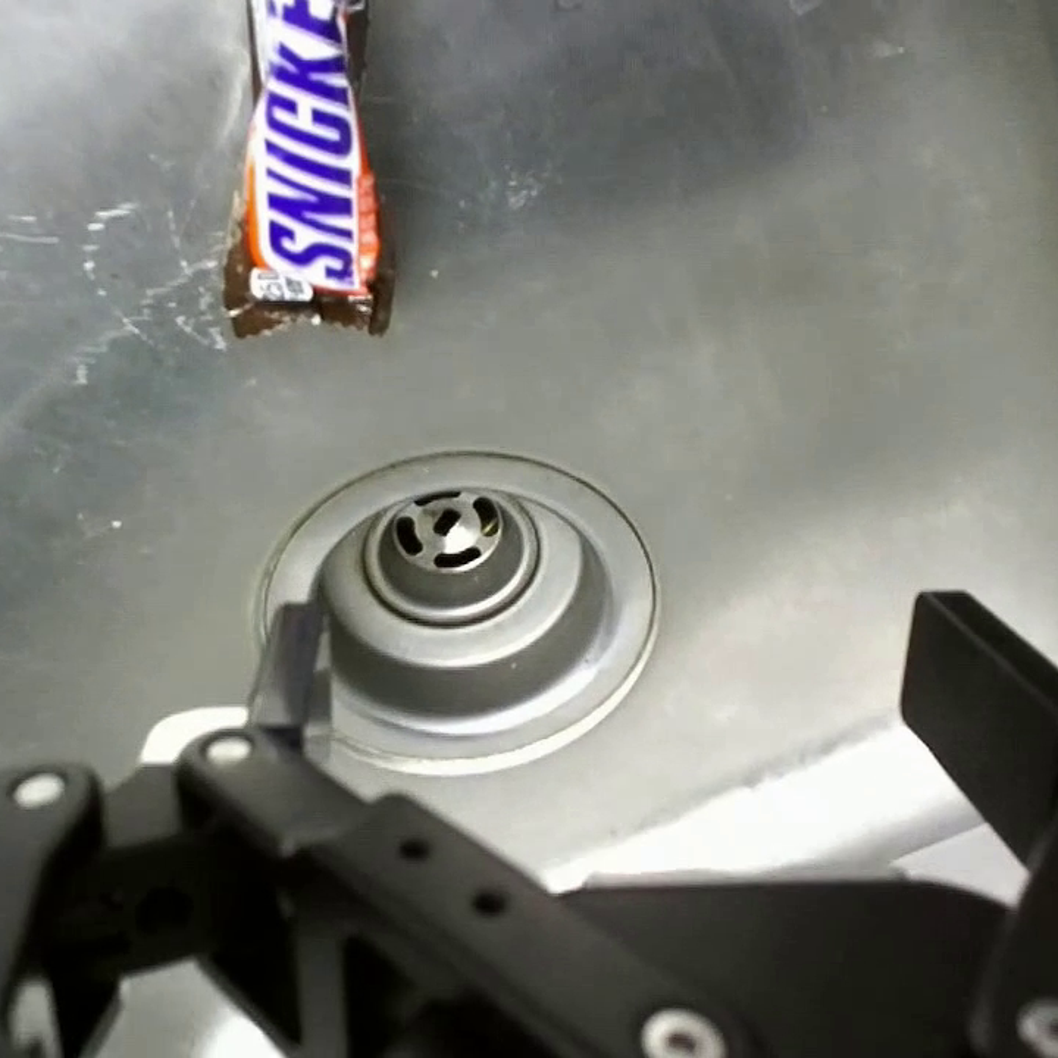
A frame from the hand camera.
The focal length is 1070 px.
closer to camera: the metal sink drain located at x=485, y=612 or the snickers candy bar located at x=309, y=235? the snickers candy bar
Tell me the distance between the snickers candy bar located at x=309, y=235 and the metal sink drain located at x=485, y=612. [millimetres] roughly 165 mm
